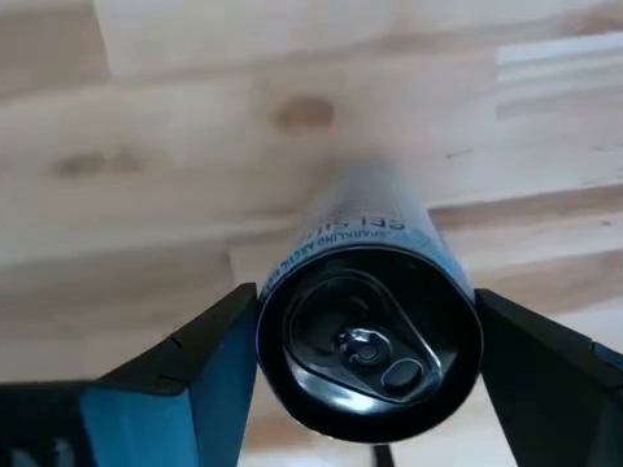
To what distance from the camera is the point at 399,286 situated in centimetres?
9.6

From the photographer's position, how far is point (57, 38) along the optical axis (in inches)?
8.67

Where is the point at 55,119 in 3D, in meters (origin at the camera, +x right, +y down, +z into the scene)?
(-0.137, -0.061, 0.232)

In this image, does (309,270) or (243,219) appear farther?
(243,219)

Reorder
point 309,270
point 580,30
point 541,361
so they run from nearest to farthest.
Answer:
point 541,361
point 309,270
point 580,30

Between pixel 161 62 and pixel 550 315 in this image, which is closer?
pixel 161 62

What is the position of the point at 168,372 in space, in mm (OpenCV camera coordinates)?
(-21, 21, 64)

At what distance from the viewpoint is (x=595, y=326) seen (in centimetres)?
27.6

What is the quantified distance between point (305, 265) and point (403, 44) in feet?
0.567

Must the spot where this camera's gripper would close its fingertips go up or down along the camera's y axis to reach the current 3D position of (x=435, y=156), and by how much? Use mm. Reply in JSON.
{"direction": "up", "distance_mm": 63}

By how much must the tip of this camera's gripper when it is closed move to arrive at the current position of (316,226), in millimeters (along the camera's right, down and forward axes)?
(-16, -20, 4)

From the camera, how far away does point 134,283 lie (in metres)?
0.262

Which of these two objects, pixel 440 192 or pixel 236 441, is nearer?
pixel 236 441

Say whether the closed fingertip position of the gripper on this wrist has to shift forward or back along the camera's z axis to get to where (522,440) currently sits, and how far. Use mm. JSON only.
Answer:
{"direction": "back", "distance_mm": 27}

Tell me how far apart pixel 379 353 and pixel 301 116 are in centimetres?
16.6

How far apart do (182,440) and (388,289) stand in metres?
0.053

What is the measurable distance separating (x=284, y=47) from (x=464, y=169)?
122 millimetres

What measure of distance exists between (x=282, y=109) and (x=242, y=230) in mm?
74

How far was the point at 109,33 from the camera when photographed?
0.721ft

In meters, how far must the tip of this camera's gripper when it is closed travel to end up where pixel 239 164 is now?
0.156

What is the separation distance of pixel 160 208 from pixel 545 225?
0.767ft

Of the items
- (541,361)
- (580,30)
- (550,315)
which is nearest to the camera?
(541,361)

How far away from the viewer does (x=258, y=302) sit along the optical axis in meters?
0.100

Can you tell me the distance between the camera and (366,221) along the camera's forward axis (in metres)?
0.105

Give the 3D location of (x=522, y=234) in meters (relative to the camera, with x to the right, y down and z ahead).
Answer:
(0.132, 0.000, 0.255)

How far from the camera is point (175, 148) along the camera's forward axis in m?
0.238

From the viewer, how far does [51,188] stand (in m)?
0.244
